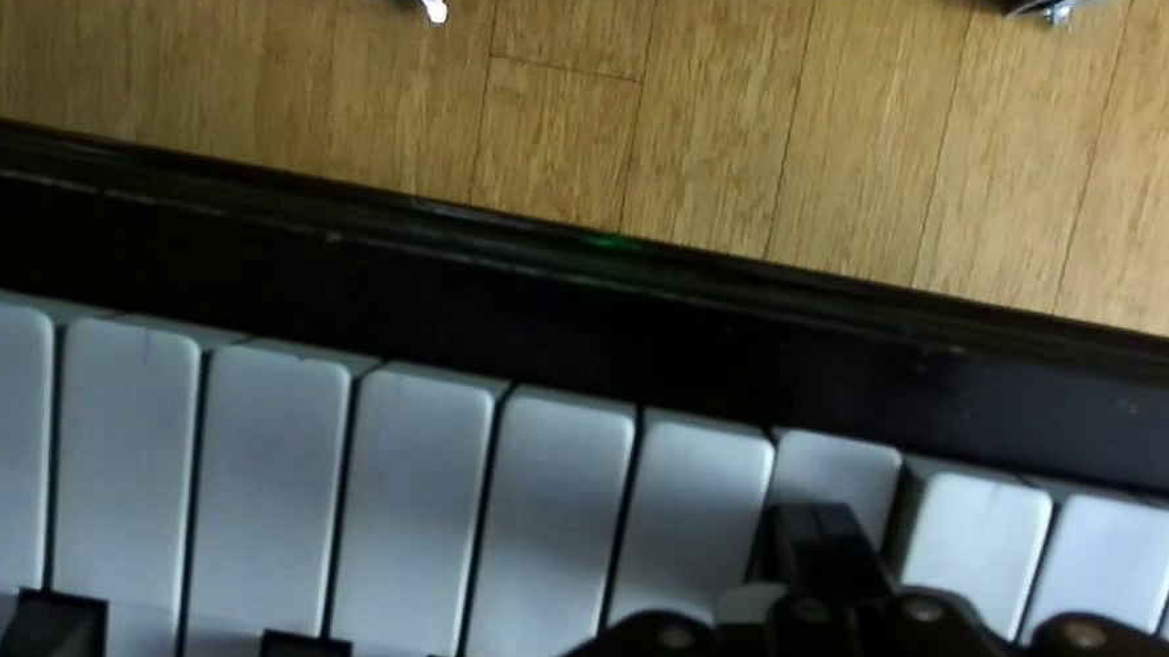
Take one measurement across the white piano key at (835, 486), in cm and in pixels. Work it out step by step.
Physical size: about 2.1 cm
Edges: (772, 472), (893, 499)
Size in pixels = sqrt((893 - 772)^2 + (499 - 472)^2) = 124 px
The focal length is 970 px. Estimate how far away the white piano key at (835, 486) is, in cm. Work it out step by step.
Depth = focal length * physical size / size in pixels = 970 * 2.1 / 124 = 16.4 cm
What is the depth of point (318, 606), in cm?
16.7
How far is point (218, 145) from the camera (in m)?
0.846
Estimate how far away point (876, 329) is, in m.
0.172
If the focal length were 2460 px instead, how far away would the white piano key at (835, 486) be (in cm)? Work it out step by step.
Depth = focal length * physical size / size in pixels = 2460 * 2.1 / 124 = 41.7 cm
